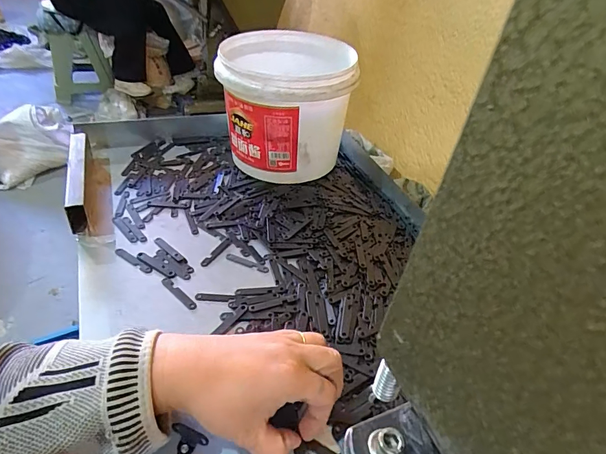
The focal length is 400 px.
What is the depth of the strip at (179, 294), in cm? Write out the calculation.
Endpoints: (163, 278), (195, 309)
Real size: about 4.5 cm
Size in pixels = sqrt((195 - 163)^2 + (309 - 278)^2) = 45 px
Distance = focal length * real size / size in pixels = 400 * 4.5 / 45 = 40.0 cm
